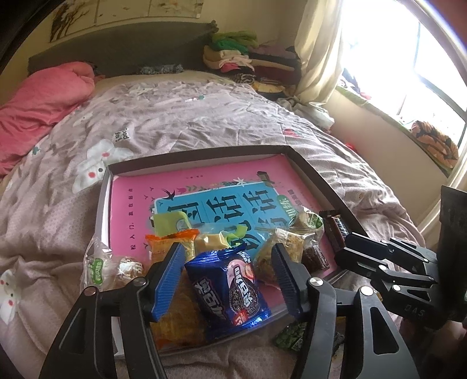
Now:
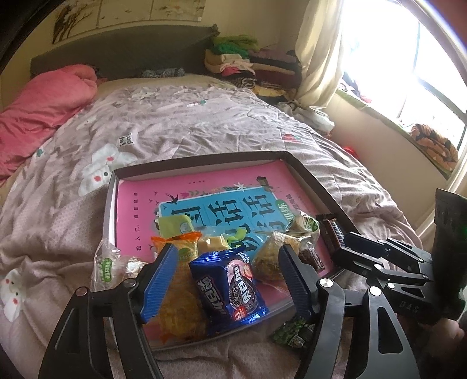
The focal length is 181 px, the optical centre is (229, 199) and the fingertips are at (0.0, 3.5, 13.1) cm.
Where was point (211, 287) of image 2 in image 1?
[209, 290]
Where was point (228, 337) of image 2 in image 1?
[228, 342]
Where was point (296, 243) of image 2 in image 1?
[300, 241]
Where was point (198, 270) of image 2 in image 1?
[195, 272]
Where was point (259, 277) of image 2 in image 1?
[260, 277]
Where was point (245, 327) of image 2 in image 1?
[246, 332]
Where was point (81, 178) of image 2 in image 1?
[75, 175]
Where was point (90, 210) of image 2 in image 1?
[84, 207]
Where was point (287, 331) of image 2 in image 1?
[291, 334]
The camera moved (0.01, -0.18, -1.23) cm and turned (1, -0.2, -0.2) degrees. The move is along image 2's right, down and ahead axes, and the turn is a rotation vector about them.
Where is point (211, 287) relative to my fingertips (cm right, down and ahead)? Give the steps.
In image 1: (209, 290)
Lens distortion: small
With the camera's turn undone = (209, 290) rotated by (-1, 0.2, 0.2) degrees = (209, 294)
Parallax in y = 294 - 287 = 7 px, too small to triangulate
Estimated depth ~ 12.1 cm
Right of the camera ~ -1.3 cm
Down from the camera ~ 6.4 cm
From the fingertips = (right, down, depth) - fingertips = (-1.3, 6.4, 12.1) - (0.0, 3.5, 13.1) = (-1.3, 2.9, -1.0) cm
Between the fingers? no
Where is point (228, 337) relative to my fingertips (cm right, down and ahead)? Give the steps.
In image 1: (228, 342)
Lens distortion: too large to triangulate
Estimated depth ~ 12.4 cm
Right of the camera ~ -0.1 cm
Down from the camera ~ 12.0 cm
From the fingertips = (right, down, depth) - fingertips = (-0.1, 12.0, 12.4) - (0.0, 3.5, 13.1) = (-0.1, 8.5, -0.7) cm
Between the fingers? no
